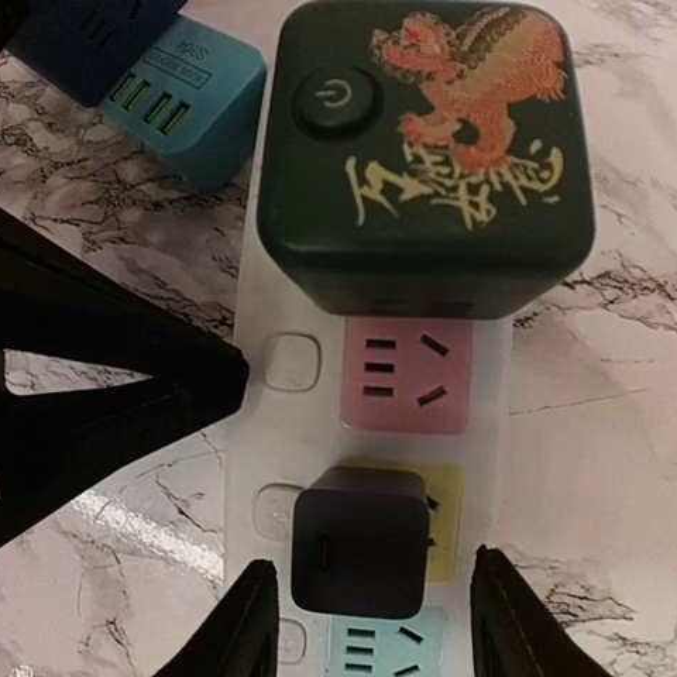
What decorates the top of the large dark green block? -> It has a red and gold lion-like creature and gold Chinese-style characters on it.
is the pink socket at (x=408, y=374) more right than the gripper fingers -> yes
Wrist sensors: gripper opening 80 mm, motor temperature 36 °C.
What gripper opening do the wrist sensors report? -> The reported gripper opening is 80 mm.
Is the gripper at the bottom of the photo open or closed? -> The gripper is open, with a clear gap between its two fingers.
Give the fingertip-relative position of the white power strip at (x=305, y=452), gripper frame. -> left 17 mm / up 3 mm / forward 40 mm
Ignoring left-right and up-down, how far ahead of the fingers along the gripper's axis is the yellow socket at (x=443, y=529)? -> 26 mm
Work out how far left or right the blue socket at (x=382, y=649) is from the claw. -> right 5 mm
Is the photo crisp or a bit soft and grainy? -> The photo is a bit soft and grainy.
